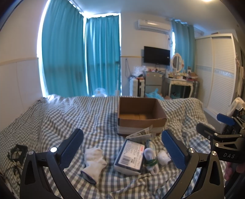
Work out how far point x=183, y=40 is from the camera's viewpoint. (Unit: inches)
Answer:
68.4 inches.
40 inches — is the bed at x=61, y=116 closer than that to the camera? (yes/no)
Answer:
Yes.
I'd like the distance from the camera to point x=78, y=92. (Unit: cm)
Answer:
190.7 centimetres.
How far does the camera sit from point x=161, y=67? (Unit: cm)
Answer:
214.7 centimetres.
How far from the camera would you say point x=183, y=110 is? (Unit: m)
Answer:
0.506 metres.
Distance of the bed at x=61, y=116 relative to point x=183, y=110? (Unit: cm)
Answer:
72.2 centimetres.
